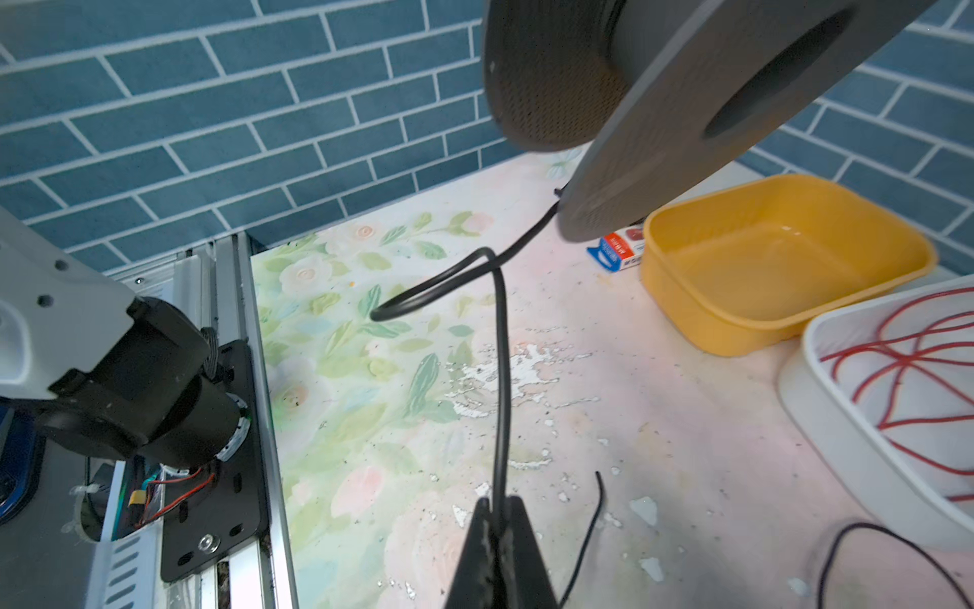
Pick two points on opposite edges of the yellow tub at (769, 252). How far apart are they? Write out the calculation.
True span ≈ 25.1 cm
Edges: (654, 298), (890, 213)
Apparent span = sqrt((890 - 654)^2 + (298 - 213)^2) = 251 px
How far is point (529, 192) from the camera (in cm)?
52.2
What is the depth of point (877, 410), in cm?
29.4
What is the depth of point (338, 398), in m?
0.335
